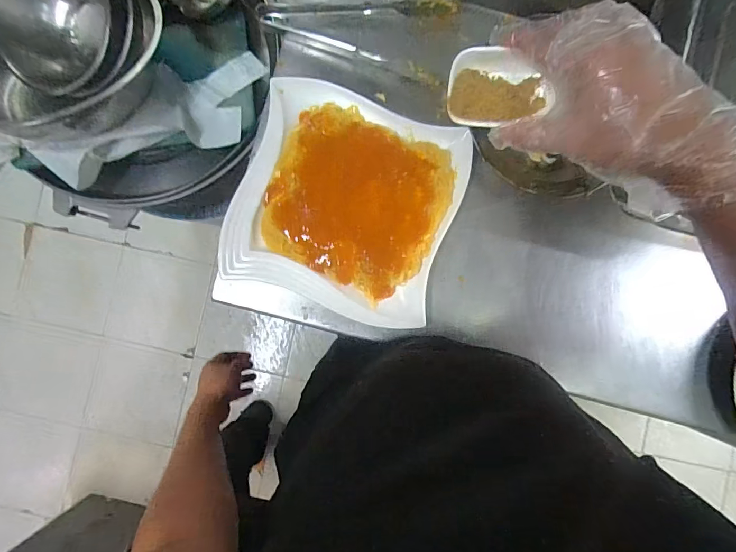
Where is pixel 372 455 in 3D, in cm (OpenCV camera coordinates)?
(0.5, 19.5, 45.1)

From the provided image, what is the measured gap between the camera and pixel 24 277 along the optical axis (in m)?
1.310

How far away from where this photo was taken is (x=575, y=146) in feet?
1.004

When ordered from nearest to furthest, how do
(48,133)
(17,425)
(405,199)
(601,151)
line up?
(601,151) → (405,199) → (48,133) → (17,425)

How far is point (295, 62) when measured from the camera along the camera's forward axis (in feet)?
1.758

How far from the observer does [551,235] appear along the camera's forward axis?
530mm

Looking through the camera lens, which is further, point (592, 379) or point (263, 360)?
point (263, 360)

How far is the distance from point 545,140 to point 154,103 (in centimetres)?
54.6

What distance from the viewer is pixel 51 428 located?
1.282 m

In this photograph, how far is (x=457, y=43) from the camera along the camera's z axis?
53.0cm

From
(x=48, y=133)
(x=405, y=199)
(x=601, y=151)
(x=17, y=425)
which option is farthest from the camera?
(x=17, y=425)

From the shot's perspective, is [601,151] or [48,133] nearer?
[601,151]

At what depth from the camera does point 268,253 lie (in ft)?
1.665

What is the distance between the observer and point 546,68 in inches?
11.87

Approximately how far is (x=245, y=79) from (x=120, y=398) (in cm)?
116.1

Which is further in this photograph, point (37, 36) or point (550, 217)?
point (37, 36)

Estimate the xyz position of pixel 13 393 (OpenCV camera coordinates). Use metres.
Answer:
(-1.103, 0.364, 1.293)

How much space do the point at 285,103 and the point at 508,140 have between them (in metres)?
0.291

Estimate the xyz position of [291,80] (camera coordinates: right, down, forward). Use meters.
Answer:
(-0.096, -0.243, 0.517)

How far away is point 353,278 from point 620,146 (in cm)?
30.5

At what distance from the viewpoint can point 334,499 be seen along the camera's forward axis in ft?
1.414

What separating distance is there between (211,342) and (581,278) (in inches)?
43.28

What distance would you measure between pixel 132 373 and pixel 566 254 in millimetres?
1347
